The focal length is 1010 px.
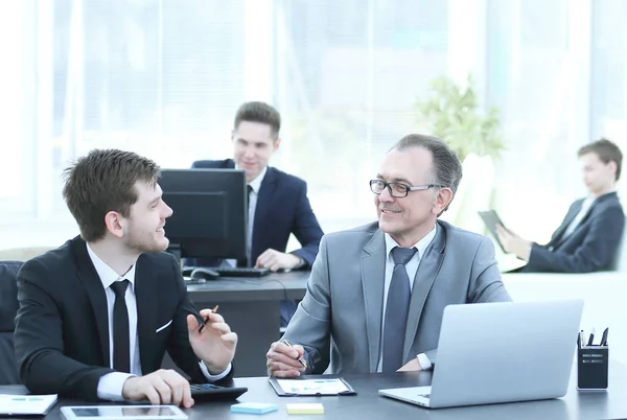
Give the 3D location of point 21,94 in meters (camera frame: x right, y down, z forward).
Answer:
(-1.77, -0.70, 6.14)

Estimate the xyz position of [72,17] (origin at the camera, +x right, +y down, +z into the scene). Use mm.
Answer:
(-1477, -1182, 6215)

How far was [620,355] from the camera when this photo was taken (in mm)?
5918

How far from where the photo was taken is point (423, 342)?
299 cm

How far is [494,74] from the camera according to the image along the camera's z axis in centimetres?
681

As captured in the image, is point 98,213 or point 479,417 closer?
point 479,417

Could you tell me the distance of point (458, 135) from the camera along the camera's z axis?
635 centimetres

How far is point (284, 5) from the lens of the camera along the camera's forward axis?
6.47m

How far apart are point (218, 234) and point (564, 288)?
2.52m

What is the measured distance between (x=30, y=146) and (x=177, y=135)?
2.93 feet

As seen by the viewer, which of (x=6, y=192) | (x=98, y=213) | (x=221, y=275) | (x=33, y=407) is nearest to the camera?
(x=33, y=407)

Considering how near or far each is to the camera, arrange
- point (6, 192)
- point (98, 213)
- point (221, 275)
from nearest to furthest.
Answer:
1. point (98, 213)
2. point (221, 275)
3. point (6, 192)

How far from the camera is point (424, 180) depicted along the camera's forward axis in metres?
3.09

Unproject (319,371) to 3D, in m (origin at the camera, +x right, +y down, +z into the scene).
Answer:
(0.02, 0.50, 3.13)

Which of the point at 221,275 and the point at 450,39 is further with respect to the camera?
the point at 450,39

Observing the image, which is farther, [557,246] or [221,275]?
[557,246]

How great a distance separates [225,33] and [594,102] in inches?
98.3

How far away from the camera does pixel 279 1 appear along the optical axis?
6.46m

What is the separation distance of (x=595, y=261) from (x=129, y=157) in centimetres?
407

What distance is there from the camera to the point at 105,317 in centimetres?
266

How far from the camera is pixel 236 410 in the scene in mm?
2326

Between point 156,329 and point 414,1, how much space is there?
435cm

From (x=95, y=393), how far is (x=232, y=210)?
2.06 metres
